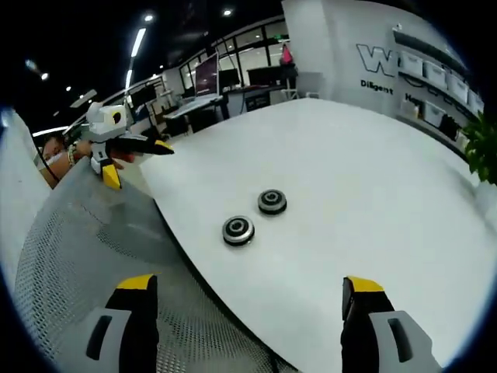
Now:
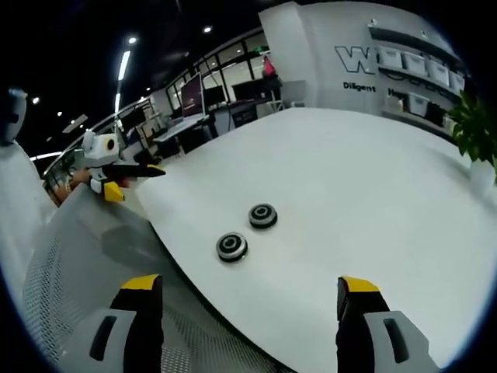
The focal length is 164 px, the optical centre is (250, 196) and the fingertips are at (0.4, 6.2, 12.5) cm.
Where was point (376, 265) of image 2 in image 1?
[380, 265]
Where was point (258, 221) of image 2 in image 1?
[267, 206]
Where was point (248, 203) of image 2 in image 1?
[257, 188]
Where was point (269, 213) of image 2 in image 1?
[279, 199]
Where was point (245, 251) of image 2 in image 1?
[252, 237]
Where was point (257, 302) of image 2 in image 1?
[261, 291]
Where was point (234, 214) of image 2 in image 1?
[242, 198]
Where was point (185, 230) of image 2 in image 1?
[190, 210]
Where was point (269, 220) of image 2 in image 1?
[278, 207]
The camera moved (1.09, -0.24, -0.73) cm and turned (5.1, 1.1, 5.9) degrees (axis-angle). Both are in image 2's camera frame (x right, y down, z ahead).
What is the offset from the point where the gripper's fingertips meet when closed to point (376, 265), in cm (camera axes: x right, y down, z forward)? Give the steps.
Match in image 1: (380, 265)
Lens distortion: too large to triangulate
Estimated depth ~ 14.9 cm
Right of the camera ~ 15.8 cm
Down from the camera ~ 8.7 cm
From the fingertips = (right, down, depth) - fingertips = (15.8, 8.7, 14.9) - (0.4, 6.2, 12.5) = (15.4, 2.5, 2.4) cm
Between the fingers? no
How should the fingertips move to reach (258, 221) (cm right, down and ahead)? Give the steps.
Match in image 1: (267, 206)
Lens distortion: small
With the camera's turn undone = (267, 206) rotated by (-5.1, -1.1, -5.9) degrees = (266, 219)
Disparity in x = 266 - 258 = 8 px, too small to triangulate
Estimated depth ~ 23.7 cm
Right of the camera = (x - centre x) * depth / focal length = (258 - 250) * 23.7 / 164 = 1.2 cm
Down from the camera = (y - centre y) * depth / focal length = (221 - 196) * 23.7 / 164 = 3.6 cm
From the fingertips = (right, down, depth) - fingertips = (1.2, 3.6, 23.7) - (0.4, 6.2, 12.5) = (0.8, -2.6, 11.2) cm
Between the fingers? no
